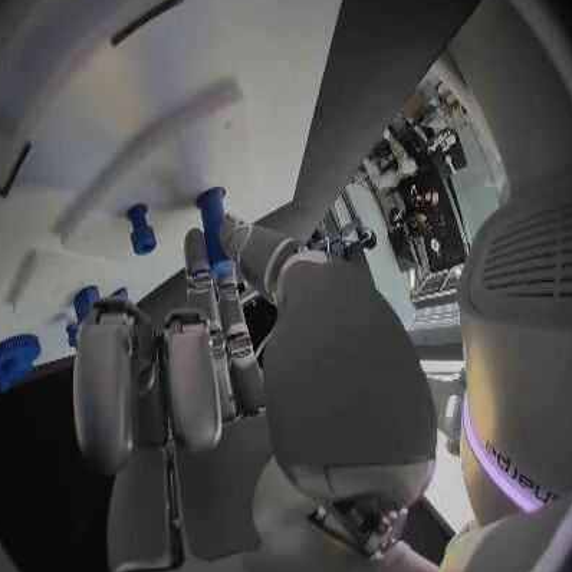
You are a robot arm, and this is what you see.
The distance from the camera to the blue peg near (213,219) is 11.9 centimetres.
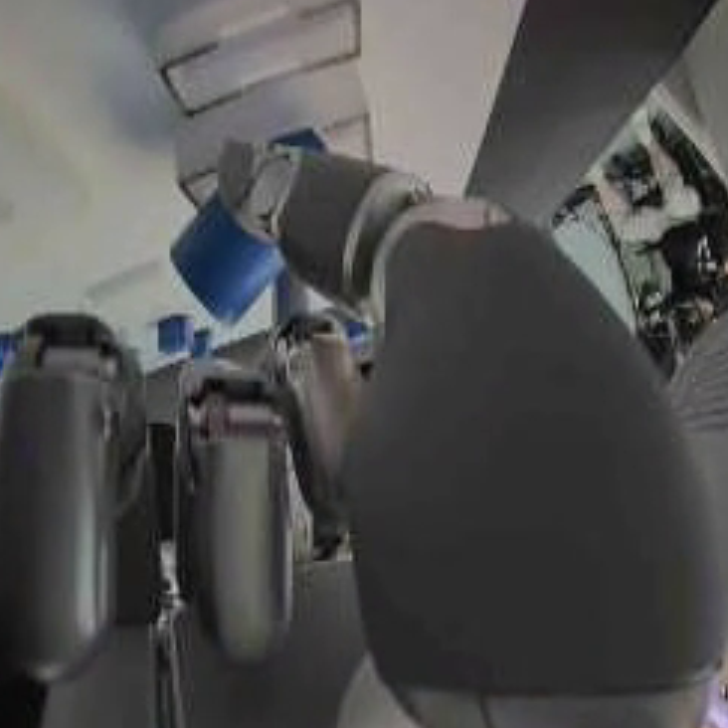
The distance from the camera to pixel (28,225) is 12.9 centimetres.
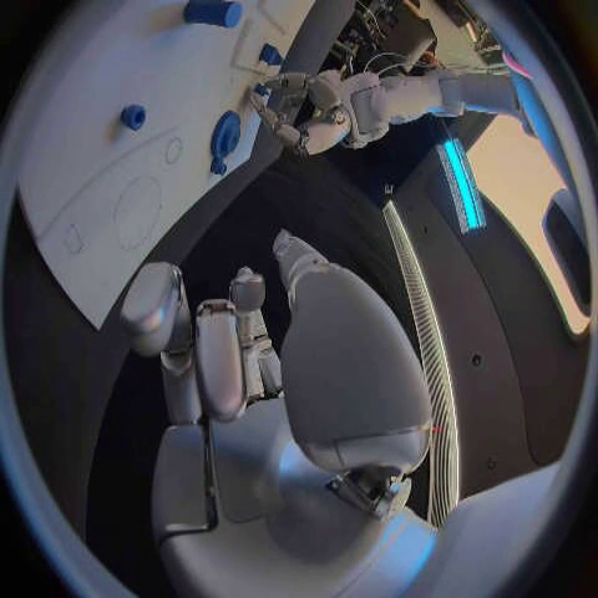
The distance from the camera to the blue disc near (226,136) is 18.0 centimetres.
